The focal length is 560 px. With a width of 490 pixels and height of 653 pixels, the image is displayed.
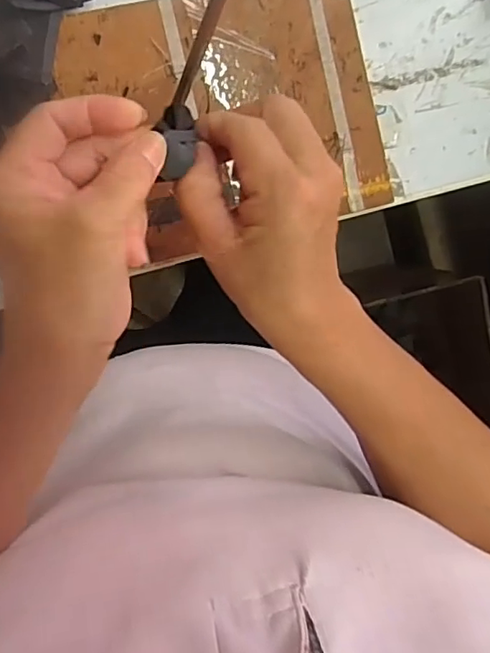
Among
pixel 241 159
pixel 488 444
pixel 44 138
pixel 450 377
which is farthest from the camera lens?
pixel 450 377

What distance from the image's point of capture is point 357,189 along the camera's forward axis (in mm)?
406

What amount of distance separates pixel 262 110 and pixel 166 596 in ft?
0.654

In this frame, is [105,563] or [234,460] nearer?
[105,563]

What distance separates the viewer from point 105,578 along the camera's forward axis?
23.1 cm

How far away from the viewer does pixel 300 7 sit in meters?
0.370

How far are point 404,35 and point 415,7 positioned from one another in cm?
2.4

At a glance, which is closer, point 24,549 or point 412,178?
point 24,549

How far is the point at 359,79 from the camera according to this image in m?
0.392

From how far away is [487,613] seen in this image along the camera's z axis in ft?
0.781

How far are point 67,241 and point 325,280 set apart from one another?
0.124 meters

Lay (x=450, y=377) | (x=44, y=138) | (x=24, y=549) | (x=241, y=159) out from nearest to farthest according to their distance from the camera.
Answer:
(x=44, y=138) → (x=241, y=159) → (x=24, y=549) → (x=450, y=377)

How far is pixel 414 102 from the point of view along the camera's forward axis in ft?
1.364

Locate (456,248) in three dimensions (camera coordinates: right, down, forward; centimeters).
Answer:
(38.4, -15.3, 106.0)

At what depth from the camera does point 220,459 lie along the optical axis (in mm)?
334

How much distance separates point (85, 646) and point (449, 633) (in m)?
0.125

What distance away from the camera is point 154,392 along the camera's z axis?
37.1 centimetres

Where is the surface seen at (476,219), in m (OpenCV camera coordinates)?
(0.401, -0.195, 1.003)

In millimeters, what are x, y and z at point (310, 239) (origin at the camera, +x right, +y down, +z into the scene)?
(27, -39, 238)

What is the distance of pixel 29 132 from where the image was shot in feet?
0.673

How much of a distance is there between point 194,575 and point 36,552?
0.072 metres

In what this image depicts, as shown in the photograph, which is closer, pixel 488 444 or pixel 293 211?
pixel 293 211

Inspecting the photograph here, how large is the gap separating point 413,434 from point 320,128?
0.217m
